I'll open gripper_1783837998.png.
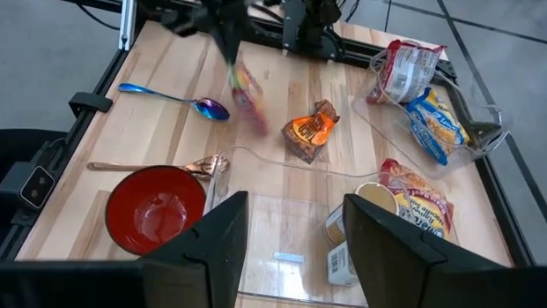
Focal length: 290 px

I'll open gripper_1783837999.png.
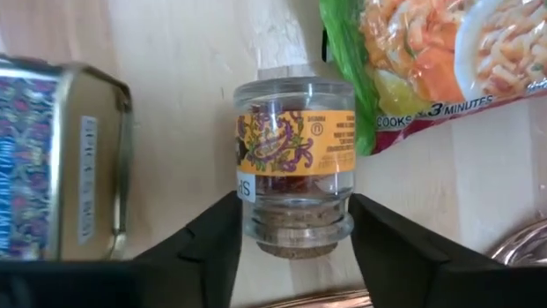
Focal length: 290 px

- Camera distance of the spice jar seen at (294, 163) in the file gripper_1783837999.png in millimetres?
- around 84 mm
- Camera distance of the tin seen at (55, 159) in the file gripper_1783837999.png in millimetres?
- around 69 mm
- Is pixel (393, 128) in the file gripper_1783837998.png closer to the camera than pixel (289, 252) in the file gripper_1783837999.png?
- no
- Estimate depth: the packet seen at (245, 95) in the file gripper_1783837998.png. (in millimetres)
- around 468 mm
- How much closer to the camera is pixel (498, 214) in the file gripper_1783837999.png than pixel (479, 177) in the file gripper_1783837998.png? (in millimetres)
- 429 mm
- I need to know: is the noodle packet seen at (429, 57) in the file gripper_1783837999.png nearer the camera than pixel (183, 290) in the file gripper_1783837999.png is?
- no
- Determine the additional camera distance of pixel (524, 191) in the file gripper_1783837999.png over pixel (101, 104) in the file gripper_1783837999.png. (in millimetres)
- around 59 mm
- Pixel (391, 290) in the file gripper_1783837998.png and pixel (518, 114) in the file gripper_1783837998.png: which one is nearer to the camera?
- pixel (391, 290) in the file gripper_1783837998.png
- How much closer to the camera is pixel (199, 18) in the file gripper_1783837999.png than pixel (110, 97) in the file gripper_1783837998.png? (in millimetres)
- 372 mm
